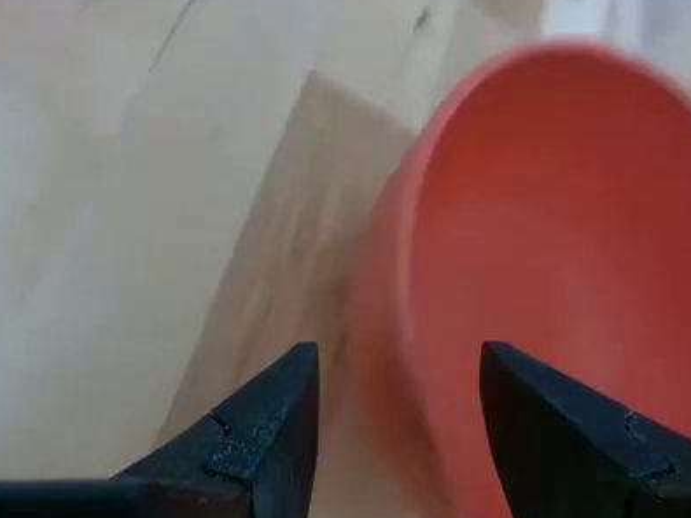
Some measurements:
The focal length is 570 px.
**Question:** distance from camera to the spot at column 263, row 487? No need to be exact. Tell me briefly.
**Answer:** The distance between the lens and the spot at column 263, row 487 is 6 centimetres.

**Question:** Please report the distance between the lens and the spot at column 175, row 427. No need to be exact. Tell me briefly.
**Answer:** Along the camera's viewing axis, the spot at column 175, row 427 is 17 centimetres out.

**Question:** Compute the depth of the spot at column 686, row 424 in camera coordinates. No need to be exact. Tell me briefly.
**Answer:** The camera is separated from the spot at column 686, row 424 by 19 centimetres.

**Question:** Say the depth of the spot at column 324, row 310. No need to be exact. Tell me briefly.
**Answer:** The spot at column 324, row 310 is at a depth of 20 centimetres.

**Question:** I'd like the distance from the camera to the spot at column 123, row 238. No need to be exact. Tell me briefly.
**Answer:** In this image, the depth of the spot at column 123, row 238 is roughly 17 centimetres.

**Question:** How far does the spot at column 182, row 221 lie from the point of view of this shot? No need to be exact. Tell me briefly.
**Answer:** In this image, the depth of the spot at column 182, row 221 is roughly 18 centimetres.

